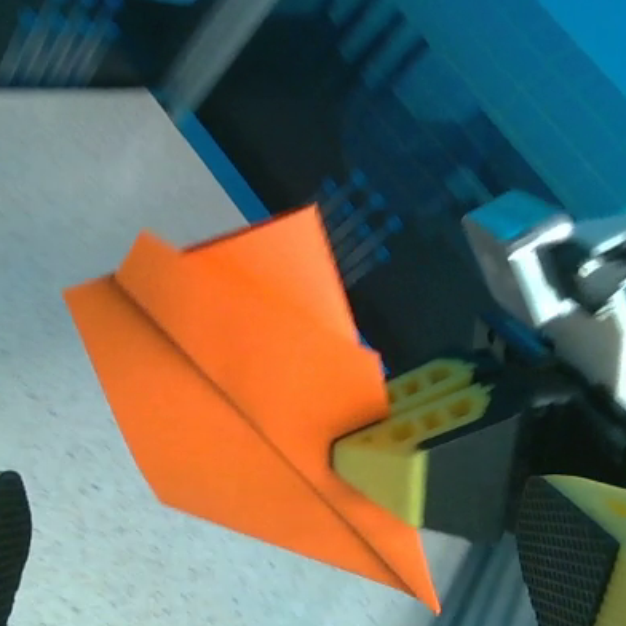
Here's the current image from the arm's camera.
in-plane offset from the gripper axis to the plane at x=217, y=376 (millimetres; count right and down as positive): [-21, 67]
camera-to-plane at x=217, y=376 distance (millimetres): 234
